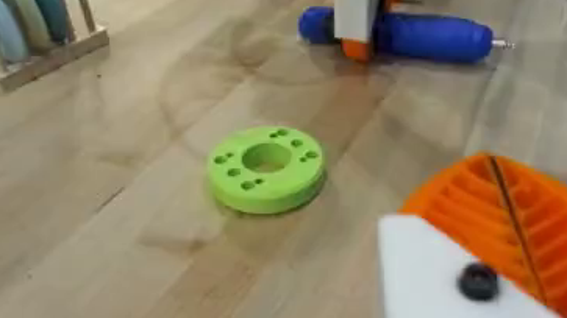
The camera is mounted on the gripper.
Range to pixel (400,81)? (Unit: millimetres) 558 mm.
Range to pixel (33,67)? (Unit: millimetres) 586 mm.
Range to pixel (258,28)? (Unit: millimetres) 666 mm.
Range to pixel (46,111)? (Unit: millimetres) 542 mm.
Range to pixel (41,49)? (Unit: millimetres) 586 mm.
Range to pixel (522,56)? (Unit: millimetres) 592 mm.
